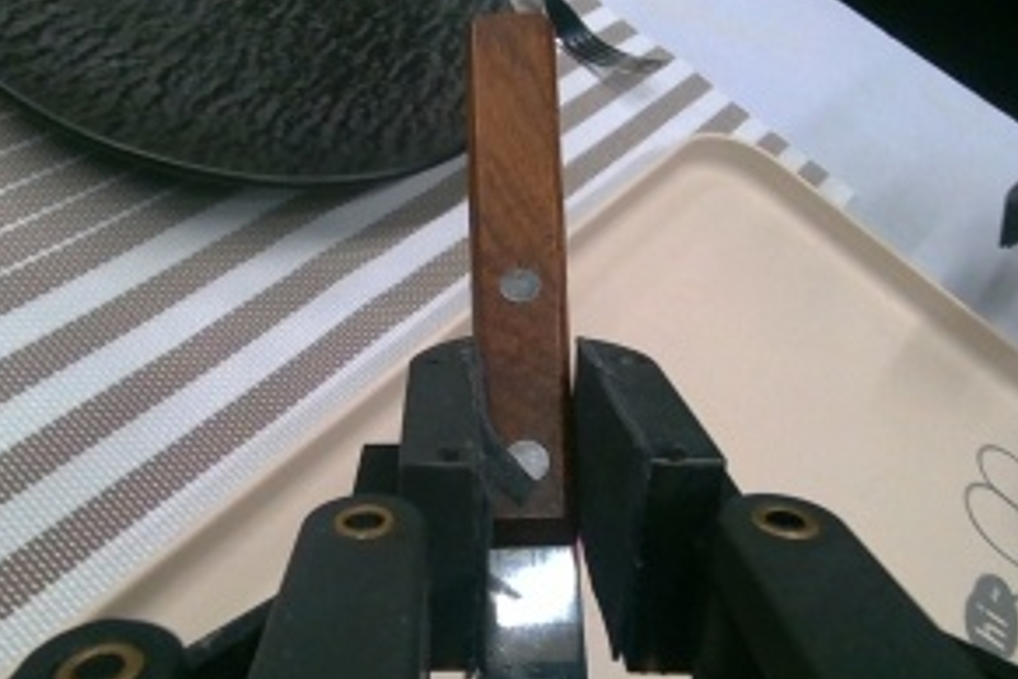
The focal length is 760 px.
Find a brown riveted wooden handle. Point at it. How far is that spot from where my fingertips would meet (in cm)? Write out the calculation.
Where the fingertips would meet: at (515, 409), depth ≈ 11.2 cm
Brown riveted wooden handle: at (515, 222), depth ≈ 10.4 cm
Ahead = object depth - fingertip depth = 10.4 - 11.2 = -0.8 cm
Right of the fingertips ≈ -0.1 cm
Down from the fingertips ≈ -2.6 cm
Straight-line distance = sqrt(ahead^2 + right^2 + down^2) = sqrt((-0.8)^2 + (-0.1)^2 + (-2.6)^2) = 2.7 cm
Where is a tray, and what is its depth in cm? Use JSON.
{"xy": [876, 411], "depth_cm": 27.1}
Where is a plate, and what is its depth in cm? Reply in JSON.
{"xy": [260, 78], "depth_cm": 25.9}
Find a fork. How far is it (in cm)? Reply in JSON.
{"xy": [578, 36], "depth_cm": 34.7}
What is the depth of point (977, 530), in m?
0.254
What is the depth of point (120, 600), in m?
0.162
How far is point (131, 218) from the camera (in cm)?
22.6
